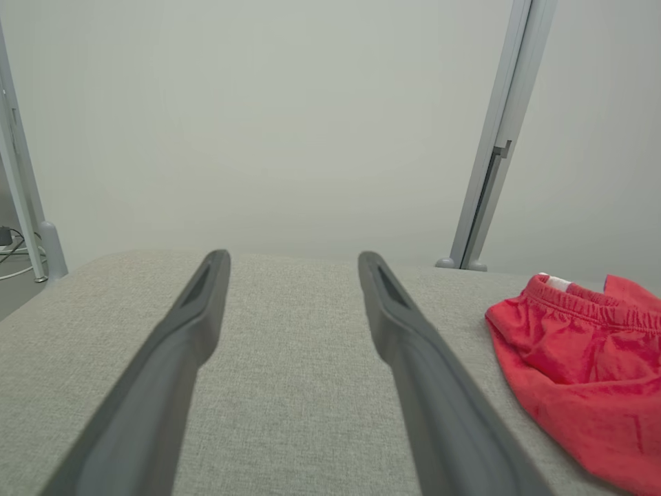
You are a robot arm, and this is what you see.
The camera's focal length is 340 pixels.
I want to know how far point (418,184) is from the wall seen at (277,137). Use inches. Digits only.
12.0
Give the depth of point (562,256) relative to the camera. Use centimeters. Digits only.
76.4
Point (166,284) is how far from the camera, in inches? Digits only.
14.8
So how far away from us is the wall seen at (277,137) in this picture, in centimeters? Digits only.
67.1
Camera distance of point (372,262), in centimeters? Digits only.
10.0
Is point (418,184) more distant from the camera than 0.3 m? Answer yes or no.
Yes
